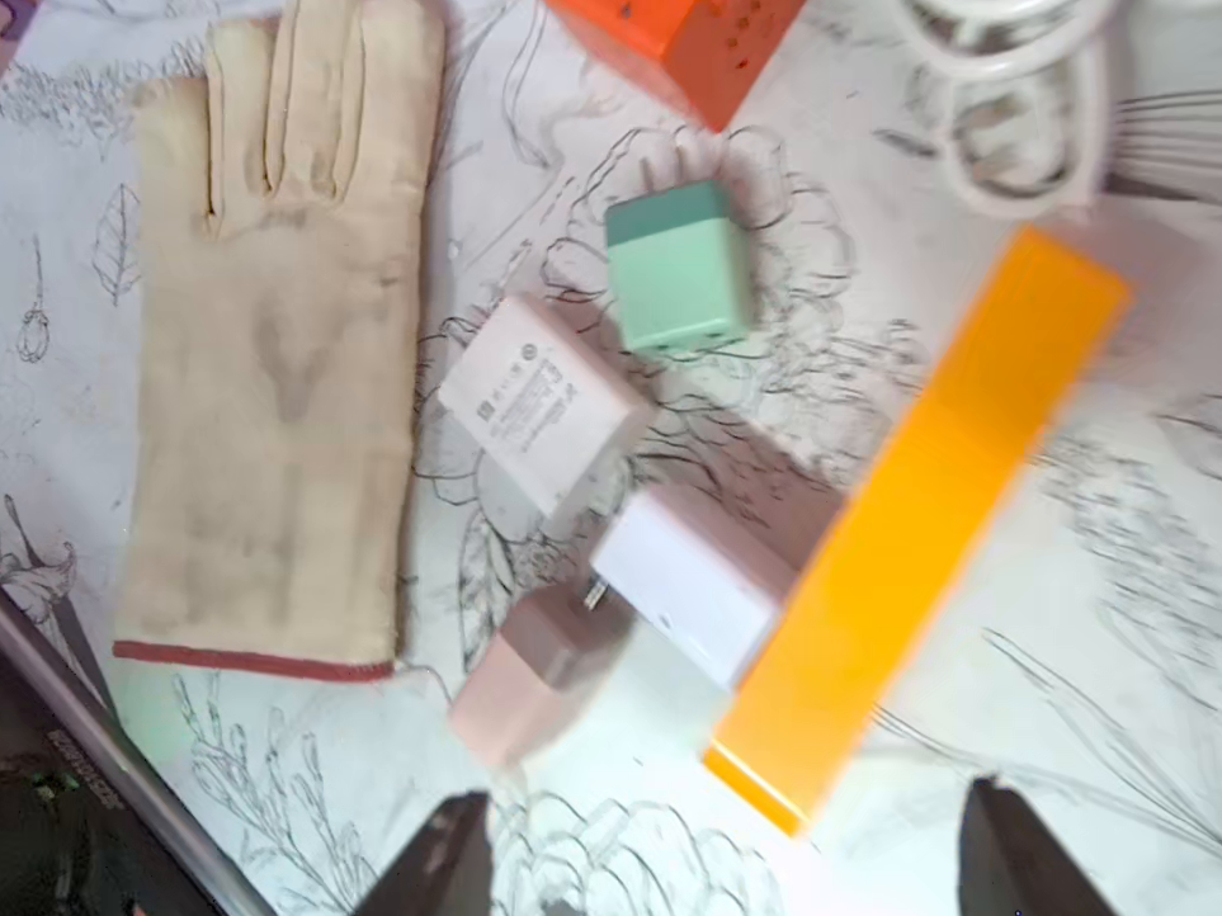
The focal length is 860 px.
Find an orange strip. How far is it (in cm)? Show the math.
Position in the image: (881, 576)
Edges: (745, 798), (1078, 255)
Size in the image = sqrt((1078 - 745)^2 + (798 - 255)^2) = 637 px
Real size ≈ 15.2 cm
Distance from the camera = focal length * real size / size in the image = 860 * 15.2 / 637 = 20.5 cm
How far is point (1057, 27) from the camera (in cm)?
23.8
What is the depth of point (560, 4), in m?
0.258
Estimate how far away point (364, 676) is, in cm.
29.7
